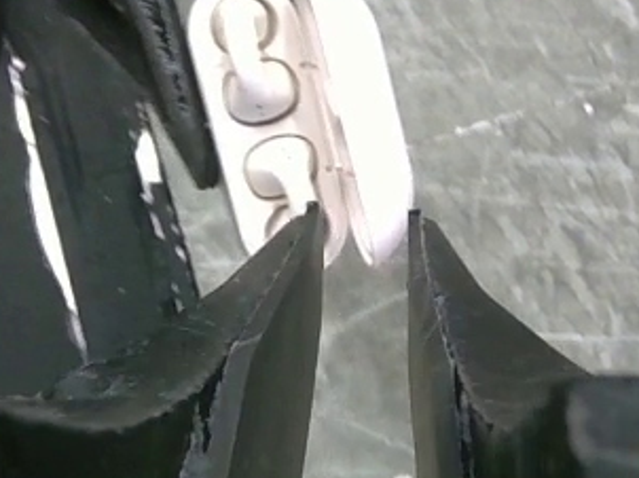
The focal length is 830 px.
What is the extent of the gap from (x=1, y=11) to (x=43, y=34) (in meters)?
0.03

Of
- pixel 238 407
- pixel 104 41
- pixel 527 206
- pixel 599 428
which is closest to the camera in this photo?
pixel 599 428

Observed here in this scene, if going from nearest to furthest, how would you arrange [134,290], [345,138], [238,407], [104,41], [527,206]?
1. [238,407]
2. [345,138]
3. [104,41]
4. [134,290]
5. [527,206]

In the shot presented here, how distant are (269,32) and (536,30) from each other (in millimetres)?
371

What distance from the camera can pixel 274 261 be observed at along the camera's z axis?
0.411 ft

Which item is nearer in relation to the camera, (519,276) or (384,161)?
(384,161)

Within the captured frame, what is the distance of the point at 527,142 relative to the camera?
0.49 m

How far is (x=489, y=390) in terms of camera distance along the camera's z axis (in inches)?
2.95

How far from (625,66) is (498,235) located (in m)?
0.14

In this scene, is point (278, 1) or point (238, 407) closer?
point (238, 407)

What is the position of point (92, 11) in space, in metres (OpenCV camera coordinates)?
(-0.057, -0.057, 0.207)

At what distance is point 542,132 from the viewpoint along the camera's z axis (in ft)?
1.62

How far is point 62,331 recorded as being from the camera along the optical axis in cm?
44.9

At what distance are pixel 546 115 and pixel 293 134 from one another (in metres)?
0.35

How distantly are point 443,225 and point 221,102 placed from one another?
32.0cm

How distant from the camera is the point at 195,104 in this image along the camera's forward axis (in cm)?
18.0

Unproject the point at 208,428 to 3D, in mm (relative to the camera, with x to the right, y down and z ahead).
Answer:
(-10, 17, 80)

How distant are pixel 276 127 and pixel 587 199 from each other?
357 millimetres

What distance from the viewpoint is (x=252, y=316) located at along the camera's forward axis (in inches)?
4.10

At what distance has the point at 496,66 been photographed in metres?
0.50

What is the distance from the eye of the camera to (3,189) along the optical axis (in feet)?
1.50

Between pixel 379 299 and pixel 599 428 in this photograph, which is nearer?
pixel 599 428

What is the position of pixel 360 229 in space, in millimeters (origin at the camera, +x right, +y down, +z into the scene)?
(9, -2, 175)
